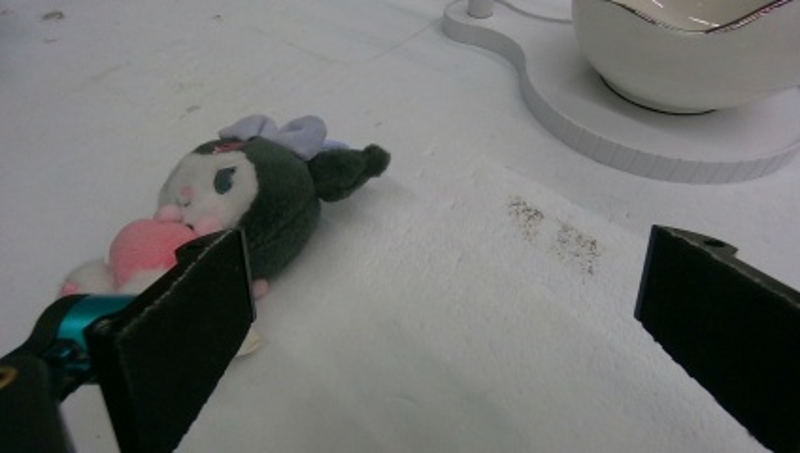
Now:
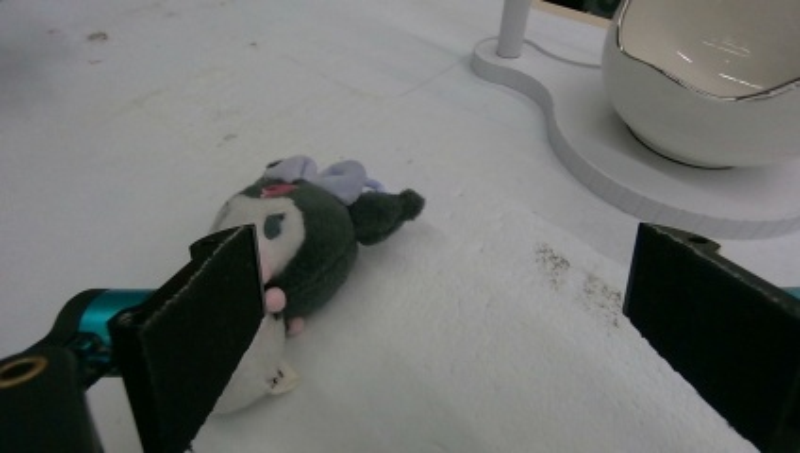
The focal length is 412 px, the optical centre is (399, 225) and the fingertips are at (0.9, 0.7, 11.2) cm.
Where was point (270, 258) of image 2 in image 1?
[221, 213]
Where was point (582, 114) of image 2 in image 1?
[555, 69]
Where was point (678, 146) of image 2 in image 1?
[653, 92]
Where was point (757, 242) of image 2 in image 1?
[734, 186]
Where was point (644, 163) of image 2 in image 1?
[619, 113]
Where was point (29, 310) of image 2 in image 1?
out of view
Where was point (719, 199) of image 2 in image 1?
[696, 143]
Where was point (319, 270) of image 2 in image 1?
[276, 226]
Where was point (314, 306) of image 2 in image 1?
[276, 267]
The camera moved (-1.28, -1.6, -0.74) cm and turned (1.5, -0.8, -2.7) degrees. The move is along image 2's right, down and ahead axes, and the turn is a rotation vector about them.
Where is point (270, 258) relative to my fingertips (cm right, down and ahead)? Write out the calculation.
In image 1: (221, 213)
Lens distortion: small
Corrected for the turn = (221, 213) rotated by (-1.5, 0.8, 2.7) degrees = (228, 216)
Parallax in x = 228 - 270 = -42 px
Pixels from centre = 228 - 399 = -171 px
Depth = (focal length * move right - pixels from centre * move ahead) / parallax = (412 * (-1.28) - (-171) * (-0.74)) / (-42) = (-527.36 - 126.54) / (-42) = -653.9 / (-42) = 15.6 cm
Right of the camera = (x - centre x) * depth / focal length = (270 - 399) * 15.6 / 412 = -4.9 cm
Down from the camera = (y - centre y) * depth / focal length = (258 - 225) * 15.6 / 412 = 1.2 cm
From the fingertips = (right, down, depth) - fingertips = (-4.9, 1.2, 15.6) - (0.9, 0.7, 11.2) = (-5.8, 0.5, 4.4) cm
Would closing now pinch that exact spot? no
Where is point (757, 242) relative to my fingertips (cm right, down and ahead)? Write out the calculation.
In image 1: (734, 186)
Lens distortion: small
Corrected for the turn = (734, 186) rotated by (-1.5, 0.8, 2.7) degrees = (744, 213)
Parallax in y = 213 - 242 = -29 px
Pixels from centre = 213 - 225 = -12 px
Depth = (focal length * move down - pixels from centre * move ahead) / parallax = (412 * (-1.6) - (-12) * (-0.74)) / (-29) = (-659.2 - 8.88) / (-29) = -668.08 / (-29) = 23.0 cm
Right of the camera ≈ 20.2 cm
Down from the camera ≈ 0.9 cm
From the fingertips = (right, down, depth) - fingertips = (20.2, 0.9, 23.0) - (0.9, 0.7, 11.2) = (19.3, 0.2, 11.8) cm
Would closing now pinch that exact spot? no
